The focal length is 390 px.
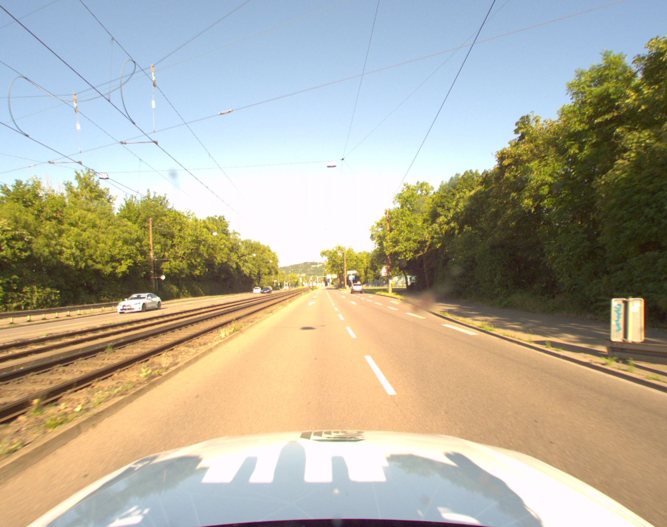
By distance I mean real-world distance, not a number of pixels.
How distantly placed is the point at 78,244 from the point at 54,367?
115 feet

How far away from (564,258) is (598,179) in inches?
148

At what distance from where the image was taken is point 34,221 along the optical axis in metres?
35.8

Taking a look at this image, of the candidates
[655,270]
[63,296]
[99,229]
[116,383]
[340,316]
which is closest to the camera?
[116,383]

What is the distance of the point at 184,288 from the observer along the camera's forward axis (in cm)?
6662

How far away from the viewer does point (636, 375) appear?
579 cm

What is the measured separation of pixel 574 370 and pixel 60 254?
43.2 m

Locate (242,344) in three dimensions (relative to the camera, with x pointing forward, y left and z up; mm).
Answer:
(9777, 2323, -2052)

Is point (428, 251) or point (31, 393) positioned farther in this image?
point (428, 251)

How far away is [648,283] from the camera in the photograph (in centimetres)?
1043

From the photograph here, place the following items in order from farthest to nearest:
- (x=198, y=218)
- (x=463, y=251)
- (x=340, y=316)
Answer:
1. (x=198, y=218)
2. (x=463, y=251)
3. (x=340, y=316)

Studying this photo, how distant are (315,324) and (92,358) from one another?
26.0 feet

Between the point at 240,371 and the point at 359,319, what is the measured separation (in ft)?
33.3

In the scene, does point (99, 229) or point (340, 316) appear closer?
point (340, 316)

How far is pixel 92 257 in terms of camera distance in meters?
39.4

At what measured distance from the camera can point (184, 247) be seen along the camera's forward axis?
210ft

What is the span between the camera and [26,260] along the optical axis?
28682mm

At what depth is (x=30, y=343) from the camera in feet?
34.4

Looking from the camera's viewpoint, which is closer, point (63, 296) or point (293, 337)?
point (293, 337)

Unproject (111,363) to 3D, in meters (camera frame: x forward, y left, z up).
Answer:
(7.35, 4.30, -1.92)

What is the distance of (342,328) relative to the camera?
13028 mm

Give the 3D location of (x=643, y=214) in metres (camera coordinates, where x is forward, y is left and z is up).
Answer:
(10.41, -8.14, 1.24)

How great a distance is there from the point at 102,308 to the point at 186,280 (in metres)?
38.4
